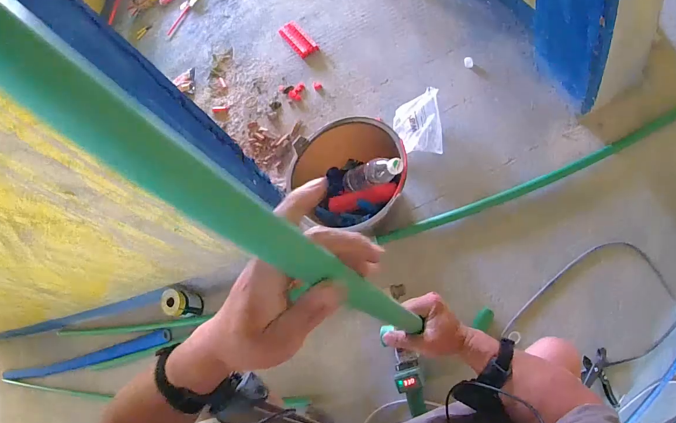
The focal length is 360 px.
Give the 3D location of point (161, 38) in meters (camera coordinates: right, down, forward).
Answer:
(-1.007, -1.008, 1.745)

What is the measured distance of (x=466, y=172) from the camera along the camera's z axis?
901 mm

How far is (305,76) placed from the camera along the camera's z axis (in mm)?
1213

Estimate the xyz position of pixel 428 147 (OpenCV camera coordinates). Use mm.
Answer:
(244, -163, 931)

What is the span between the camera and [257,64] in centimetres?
131.9

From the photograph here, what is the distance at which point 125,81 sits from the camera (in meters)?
0.477

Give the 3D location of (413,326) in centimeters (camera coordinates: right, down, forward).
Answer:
(10.0, 14.6, 43.4)

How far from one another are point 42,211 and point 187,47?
1.363m

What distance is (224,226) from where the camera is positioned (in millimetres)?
159

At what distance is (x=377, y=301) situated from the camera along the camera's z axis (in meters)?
0.321

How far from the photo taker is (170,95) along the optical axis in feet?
1.963

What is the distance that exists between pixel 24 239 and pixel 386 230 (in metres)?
0.867

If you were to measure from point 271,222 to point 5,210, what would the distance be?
2.144 ft

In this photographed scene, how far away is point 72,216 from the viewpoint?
547 millimetres

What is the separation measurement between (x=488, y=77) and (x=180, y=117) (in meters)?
0.862

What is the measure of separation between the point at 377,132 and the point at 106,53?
0.696 meters

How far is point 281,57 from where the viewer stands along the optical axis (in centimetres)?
128.1
